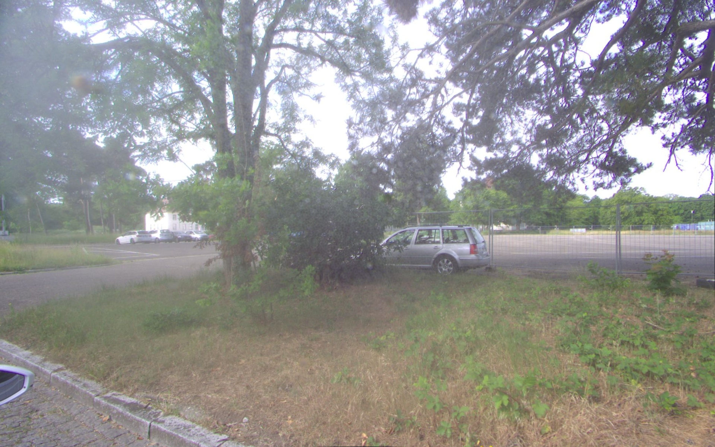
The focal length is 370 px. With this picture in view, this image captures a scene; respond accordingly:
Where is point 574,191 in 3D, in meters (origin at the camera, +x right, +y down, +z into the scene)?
(6.95, -1.21, 11.75)

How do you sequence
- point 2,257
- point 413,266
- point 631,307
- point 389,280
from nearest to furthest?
point 631,307, point 389,280, point 413,266, point 2,257

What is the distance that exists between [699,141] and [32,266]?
22.4 meters

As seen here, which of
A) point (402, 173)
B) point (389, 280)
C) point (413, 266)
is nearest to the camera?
point (402, 173)

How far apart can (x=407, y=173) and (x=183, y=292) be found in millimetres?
5207

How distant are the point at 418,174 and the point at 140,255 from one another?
18.9 meters

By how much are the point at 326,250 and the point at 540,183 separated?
698cm

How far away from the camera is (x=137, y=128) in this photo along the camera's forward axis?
4358 mm

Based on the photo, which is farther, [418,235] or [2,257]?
[2,257]

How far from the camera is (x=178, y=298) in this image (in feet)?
22.4

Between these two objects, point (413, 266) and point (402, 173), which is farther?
point (413, 266)

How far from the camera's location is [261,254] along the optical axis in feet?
15.5

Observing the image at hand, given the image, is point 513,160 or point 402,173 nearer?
point 402,173

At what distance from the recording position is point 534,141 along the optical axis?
37.6 ft

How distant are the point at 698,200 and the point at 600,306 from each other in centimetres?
629

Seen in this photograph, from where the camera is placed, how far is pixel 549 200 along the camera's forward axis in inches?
430

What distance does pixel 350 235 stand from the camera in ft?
24.4

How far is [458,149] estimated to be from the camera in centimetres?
783

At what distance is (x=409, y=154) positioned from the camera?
27.7 feet

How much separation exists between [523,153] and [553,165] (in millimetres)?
955

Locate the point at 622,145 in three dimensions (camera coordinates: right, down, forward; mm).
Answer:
(7449, -2286, 10308)

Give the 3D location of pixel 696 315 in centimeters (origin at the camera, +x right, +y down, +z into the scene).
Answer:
(476, 115, 514)

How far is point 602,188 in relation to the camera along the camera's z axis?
36.9 ft
